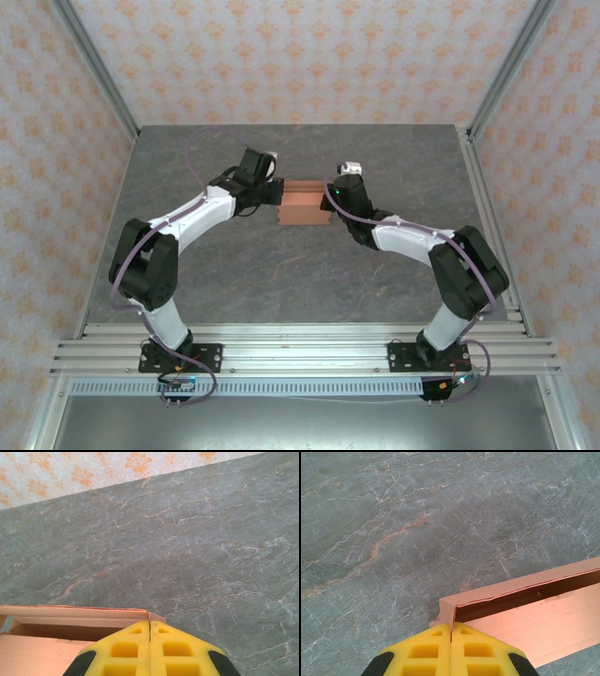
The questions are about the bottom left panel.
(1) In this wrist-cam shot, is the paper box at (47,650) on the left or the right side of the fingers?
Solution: Left.
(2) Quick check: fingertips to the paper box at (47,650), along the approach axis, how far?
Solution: 0.9 inches.
